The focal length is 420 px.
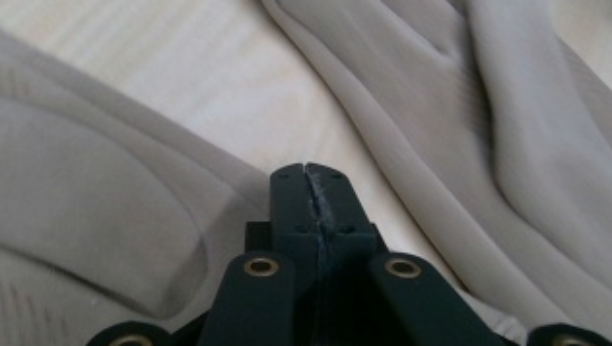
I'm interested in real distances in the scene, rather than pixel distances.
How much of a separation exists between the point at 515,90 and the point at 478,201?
0.04 meters

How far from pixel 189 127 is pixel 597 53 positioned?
0.517ft

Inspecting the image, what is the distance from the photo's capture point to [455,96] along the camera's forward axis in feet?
0.45

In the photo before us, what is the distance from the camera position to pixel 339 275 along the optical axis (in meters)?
0.08

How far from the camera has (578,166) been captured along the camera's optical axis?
0.430 ft

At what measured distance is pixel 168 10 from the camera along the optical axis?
140 millimetres

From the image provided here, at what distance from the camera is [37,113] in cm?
10.1

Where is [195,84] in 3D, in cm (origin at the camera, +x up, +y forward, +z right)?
(2.8, 13.2, -3.5)

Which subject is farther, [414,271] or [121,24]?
[121,24]

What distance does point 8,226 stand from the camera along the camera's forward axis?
0.09 metres

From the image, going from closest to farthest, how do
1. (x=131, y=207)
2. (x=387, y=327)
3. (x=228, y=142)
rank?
(x=387, y=327)
(x=131, y=207)
(x=228, y=142)

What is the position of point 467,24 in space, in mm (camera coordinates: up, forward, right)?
(53, 155, 57)

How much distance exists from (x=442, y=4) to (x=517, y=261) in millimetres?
92

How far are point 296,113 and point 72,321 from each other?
85 mm

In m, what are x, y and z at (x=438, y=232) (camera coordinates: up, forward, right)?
(-0.016, 0.117, 0.035)

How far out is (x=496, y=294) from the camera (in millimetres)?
111

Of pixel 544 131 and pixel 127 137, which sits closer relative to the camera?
pixel 127 137

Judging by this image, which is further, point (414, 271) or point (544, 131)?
point (544, 131)

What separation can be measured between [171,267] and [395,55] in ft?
0.31

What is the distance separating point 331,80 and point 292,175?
56mm

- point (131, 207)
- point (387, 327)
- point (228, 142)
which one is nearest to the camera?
point (387, 327)

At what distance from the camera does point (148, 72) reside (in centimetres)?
13.0

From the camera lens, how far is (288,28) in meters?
0.14
